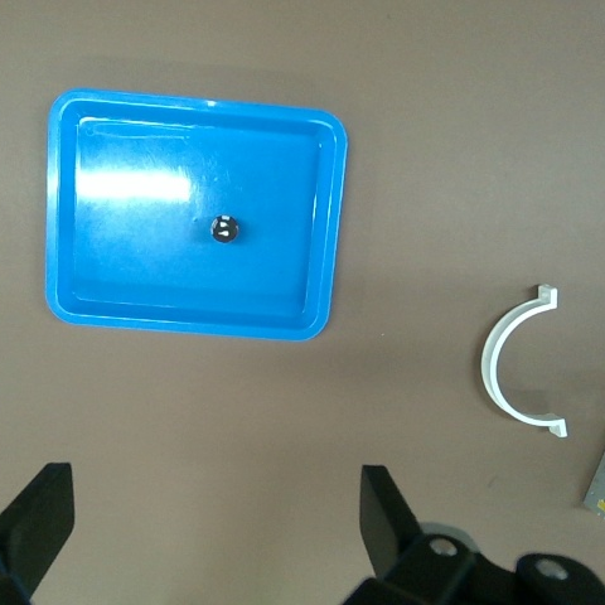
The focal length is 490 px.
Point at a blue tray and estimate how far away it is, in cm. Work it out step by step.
Position in the image: (194, 208)
Edge pixels: (48, 204), (338, 226)
Span in pixels = √((338 - 48)² + (226 - 204)²) = 291 px
Real span ≈ 33.4 cm
Depth = focal length × real span / span in pixels = 490 × 33.4 / 291 = 56.2 cm
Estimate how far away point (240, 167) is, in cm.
57.6
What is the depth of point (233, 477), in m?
0.641
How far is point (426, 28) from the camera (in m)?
0.559
